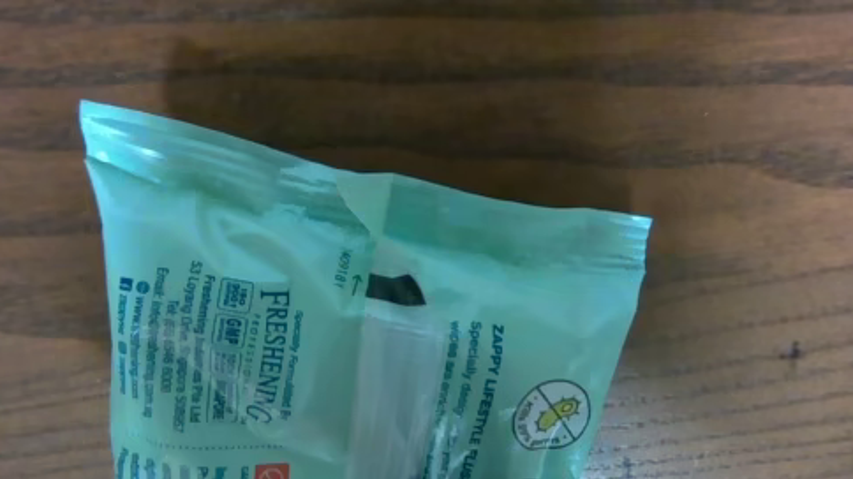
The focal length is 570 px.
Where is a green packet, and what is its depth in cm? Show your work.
Position in the image: (369, 319)
Endpoints: (113, 370), (582, 468)
Size in pixels = sqrt((582 - 113)^2 + (468 - 370)^2) = 479 px
Physical size: about 7.7 cm
Distance = focal length * physical size / size in pixels = 570 * 7.7 / 479 = 9.2 cm
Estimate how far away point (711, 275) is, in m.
0.105
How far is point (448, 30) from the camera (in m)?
0.094
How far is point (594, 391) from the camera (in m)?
0.094
